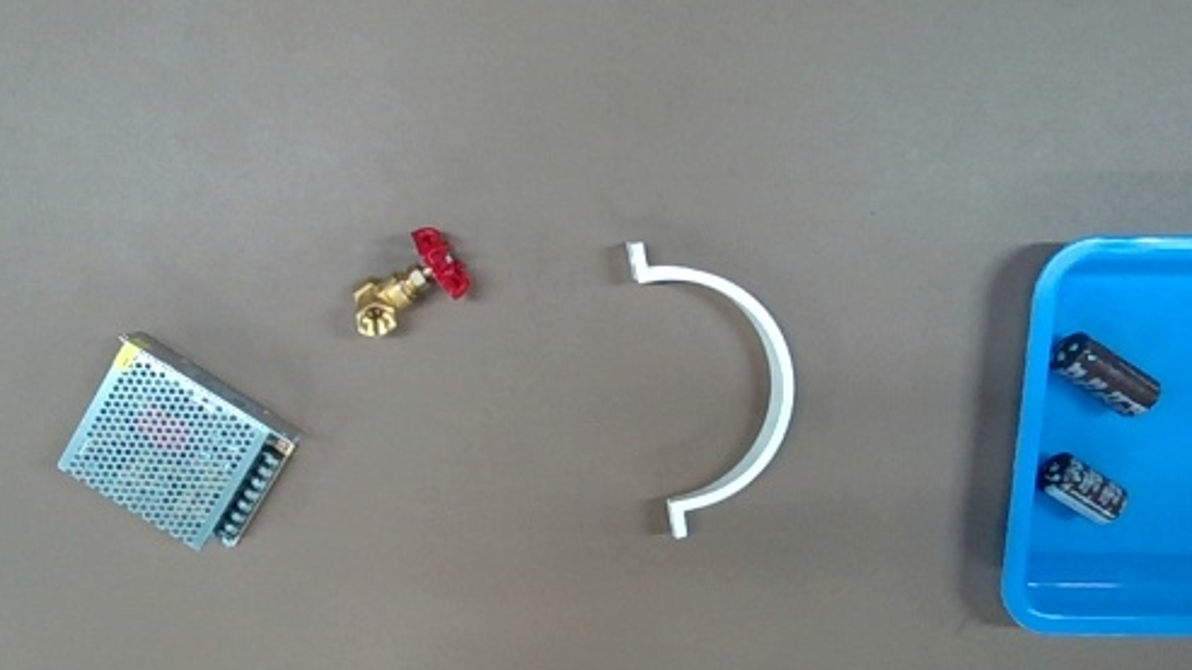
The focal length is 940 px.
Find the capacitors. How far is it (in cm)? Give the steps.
Position in the image: (1108, 371)
Edge pixels: (1058, 345), (1154, 406)
Span in pixels = √((1154 - 1058)² + (406 - 345)²) = 114 px
Actual span ≈ 7.3 cm
Depth = focal length · actual span / span in pixels = 940 · 7.3 / 114 = 60.2 cm
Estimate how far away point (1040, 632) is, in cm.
63.1
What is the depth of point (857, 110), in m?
0.600
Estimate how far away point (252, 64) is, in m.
0.602
